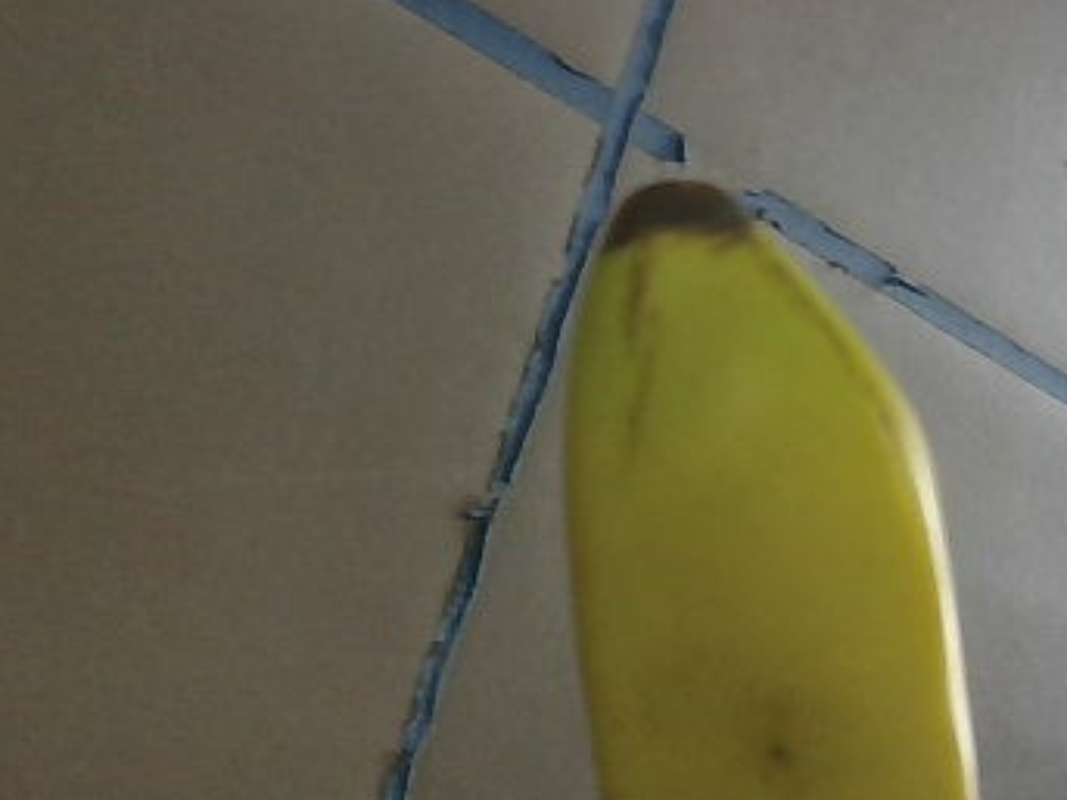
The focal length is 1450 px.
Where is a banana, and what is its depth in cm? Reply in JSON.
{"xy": [763, 596], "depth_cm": 11.4}
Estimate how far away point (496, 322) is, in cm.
36.5
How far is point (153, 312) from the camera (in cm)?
30.4
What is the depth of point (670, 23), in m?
0.395
